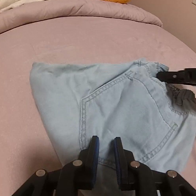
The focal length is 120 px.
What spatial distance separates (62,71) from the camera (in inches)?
5.63

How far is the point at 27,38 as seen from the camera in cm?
24.8

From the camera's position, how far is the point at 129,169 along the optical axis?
66 millimetres

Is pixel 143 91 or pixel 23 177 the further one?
pixel 143 91

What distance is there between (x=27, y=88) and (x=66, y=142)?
10.2 centimetres

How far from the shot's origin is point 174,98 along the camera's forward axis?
0.493ft

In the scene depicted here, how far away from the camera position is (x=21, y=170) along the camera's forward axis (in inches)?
3.45

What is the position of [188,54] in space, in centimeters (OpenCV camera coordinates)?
(40.4, -20.9, 40.9)

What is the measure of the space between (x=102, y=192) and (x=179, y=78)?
6.51 inches

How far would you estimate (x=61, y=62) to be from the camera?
198mm

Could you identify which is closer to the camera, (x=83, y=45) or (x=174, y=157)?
(x=174, y=157)

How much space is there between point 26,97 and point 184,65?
0.42 m

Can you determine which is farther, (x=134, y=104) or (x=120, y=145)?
(x=134, y=104)

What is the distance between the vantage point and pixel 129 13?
515 millimetres

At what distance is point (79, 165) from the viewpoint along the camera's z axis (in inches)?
2.66

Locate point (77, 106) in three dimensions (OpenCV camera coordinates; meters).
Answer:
(-0.022, 0.009, 0.126)

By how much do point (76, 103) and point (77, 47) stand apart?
0.16m
